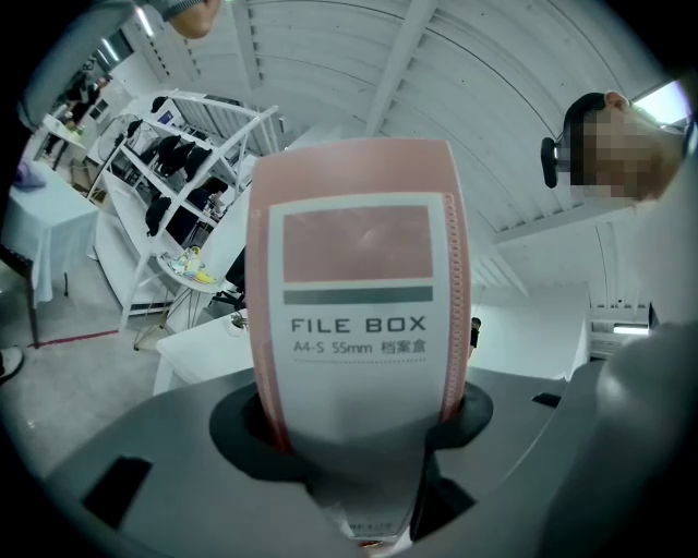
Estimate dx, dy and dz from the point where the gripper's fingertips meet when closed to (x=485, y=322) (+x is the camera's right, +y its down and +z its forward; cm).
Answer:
(247.1, 76.7, 233.5)

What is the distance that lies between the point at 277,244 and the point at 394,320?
50mm

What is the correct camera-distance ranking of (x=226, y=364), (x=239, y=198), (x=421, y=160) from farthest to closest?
(x=239, y=198)
(x=226, y=364)
(x=421, y=160)

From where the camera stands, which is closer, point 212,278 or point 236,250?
point 212,278

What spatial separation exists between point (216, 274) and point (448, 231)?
1.622m

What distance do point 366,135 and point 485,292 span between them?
3472 millimetres

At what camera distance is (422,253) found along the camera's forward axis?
0.174 ft

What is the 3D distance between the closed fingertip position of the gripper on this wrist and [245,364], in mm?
503

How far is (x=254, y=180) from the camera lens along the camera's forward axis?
0.061 m

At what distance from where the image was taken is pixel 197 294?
965 millimetres

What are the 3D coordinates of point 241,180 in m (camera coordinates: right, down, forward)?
(-0.995, -0.893, 1.220)

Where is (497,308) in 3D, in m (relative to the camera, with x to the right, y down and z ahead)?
(2.658, 0.572, 2.341)

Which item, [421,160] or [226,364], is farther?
[226,364]

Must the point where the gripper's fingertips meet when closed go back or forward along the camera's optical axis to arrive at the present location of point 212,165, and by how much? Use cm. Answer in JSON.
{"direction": "forward", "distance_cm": 65.3}

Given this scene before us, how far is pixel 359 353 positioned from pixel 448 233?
53 millimetres

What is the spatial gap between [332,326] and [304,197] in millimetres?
48

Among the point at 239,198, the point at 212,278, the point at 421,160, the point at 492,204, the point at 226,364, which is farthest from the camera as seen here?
the point at 492,204

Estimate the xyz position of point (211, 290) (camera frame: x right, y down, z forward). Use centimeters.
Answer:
(-93.6, 8.9, 91.3)

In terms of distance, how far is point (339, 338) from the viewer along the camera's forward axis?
0.181 feet

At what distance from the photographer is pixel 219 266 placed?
1181 mm

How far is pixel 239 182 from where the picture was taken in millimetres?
1186

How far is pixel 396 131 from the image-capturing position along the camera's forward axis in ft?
4.548

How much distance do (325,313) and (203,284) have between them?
1.259m

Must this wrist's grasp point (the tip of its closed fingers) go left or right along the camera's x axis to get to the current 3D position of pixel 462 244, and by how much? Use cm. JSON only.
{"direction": "right", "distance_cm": 3.2}

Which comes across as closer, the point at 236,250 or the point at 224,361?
the point at 224,361

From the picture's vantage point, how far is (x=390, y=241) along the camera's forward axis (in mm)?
54

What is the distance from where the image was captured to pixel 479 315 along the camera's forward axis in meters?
2.662
